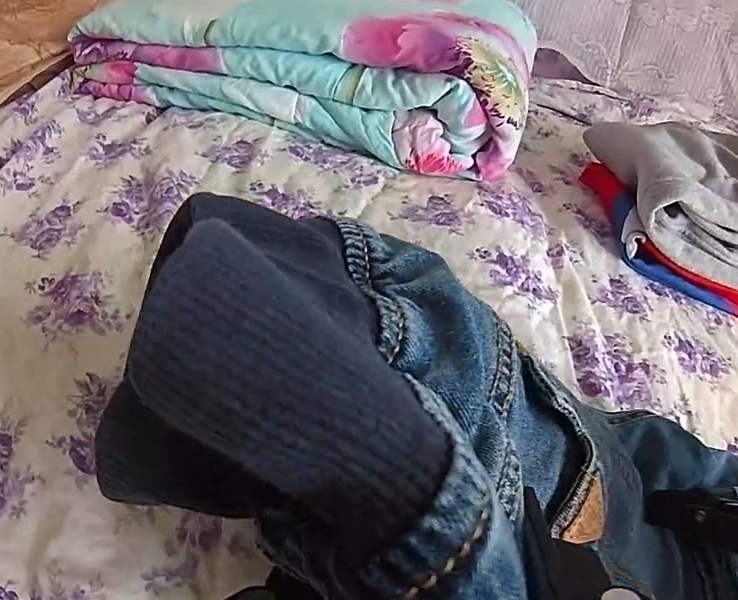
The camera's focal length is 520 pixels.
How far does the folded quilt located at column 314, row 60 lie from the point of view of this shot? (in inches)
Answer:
15.8in
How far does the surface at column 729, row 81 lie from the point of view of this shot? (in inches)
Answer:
23.8in
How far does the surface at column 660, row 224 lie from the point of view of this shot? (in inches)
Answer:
14.7in
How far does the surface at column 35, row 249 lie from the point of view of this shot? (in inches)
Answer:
10.3in
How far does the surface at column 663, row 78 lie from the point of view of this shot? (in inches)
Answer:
25.8in
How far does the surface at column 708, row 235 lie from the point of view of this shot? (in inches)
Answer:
14.9in
